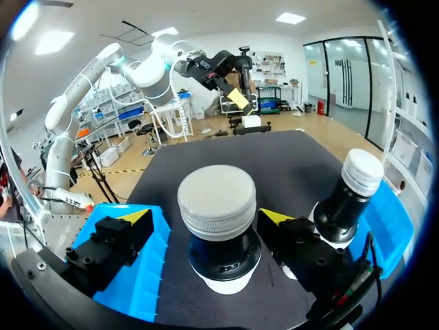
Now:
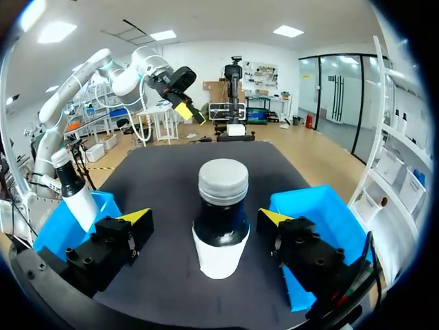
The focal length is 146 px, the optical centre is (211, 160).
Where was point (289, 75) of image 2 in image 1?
[295, 62]
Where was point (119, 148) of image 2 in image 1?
[133, 150]
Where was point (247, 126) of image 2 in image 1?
[261, 117]
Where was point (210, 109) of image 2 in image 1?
[221, 103]
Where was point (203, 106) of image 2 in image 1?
[214, 100]
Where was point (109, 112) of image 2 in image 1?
[118, 115]
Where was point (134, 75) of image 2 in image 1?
[160, 64]
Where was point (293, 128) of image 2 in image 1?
[306, 115]
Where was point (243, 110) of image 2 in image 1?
[255, 101]
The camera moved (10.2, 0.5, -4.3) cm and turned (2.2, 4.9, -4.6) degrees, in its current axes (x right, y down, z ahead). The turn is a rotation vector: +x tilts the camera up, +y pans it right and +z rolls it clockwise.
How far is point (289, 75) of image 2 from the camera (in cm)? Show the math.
Same point in image 1: (295, 62)
Lens distortion: too large to triangulate
Estimated depth ≈ 368.3 cm
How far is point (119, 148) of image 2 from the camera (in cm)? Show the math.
Same point in image 1: (133, 150)
Lens distortion: too large to triangulate
Estimated depth ≈ 252.9 cm
